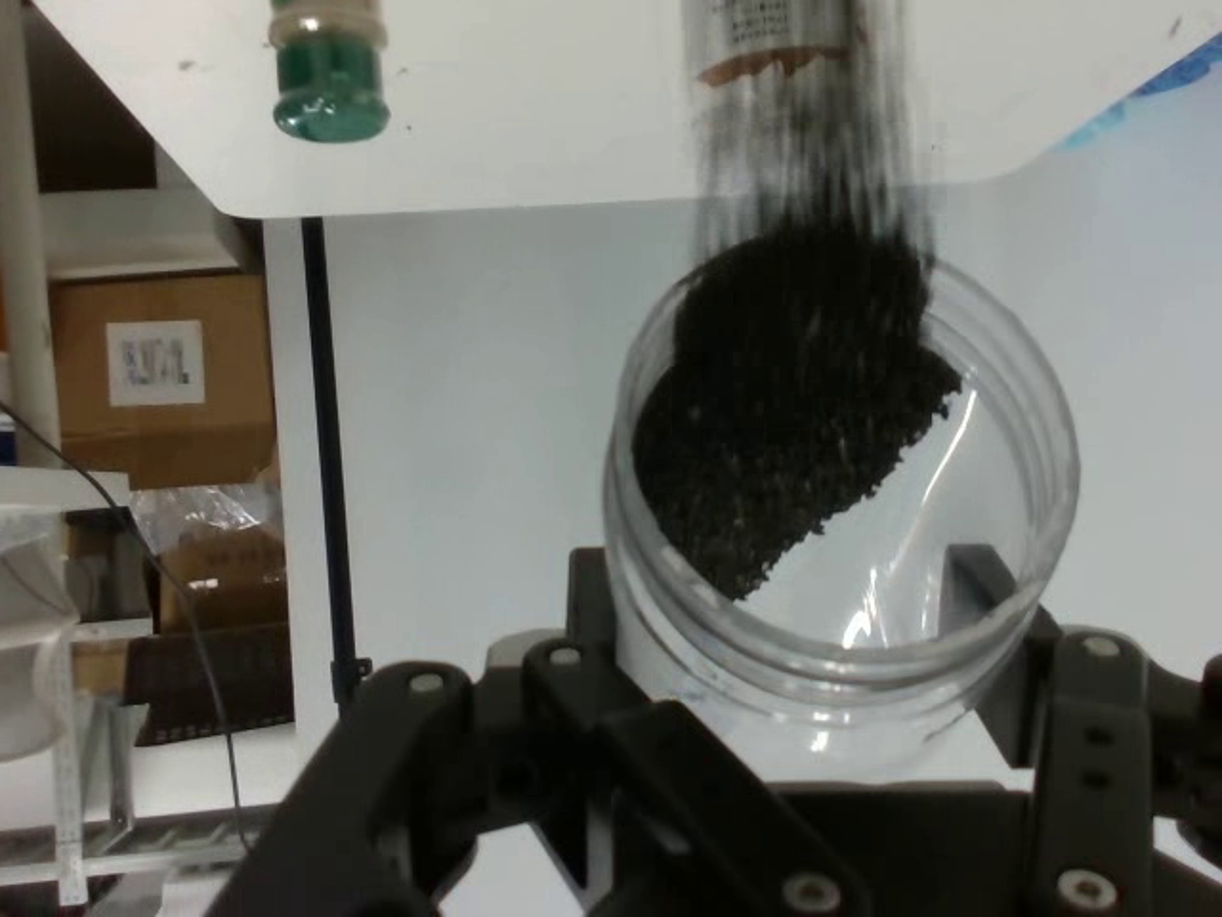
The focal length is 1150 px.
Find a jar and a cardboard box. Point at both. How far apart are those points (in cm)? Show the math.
Jar: at (329, 42), depth: about 36.7 cm
Cardboard box: at (163, 362), depth: about 128.2 cm
Gap across the image: about 40.7 cm
Depth gap = 128.2 - 36.7 = 91.5 cm
Total distance = sqrt(gap across the image^2 + depth gap^2) = sqrt(40.7^2 + 91.5^2) = 100.1 cm
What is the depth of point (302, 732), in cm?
110.9
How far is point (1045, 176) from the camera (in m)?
1.105
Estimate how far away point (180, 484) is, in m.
1.321
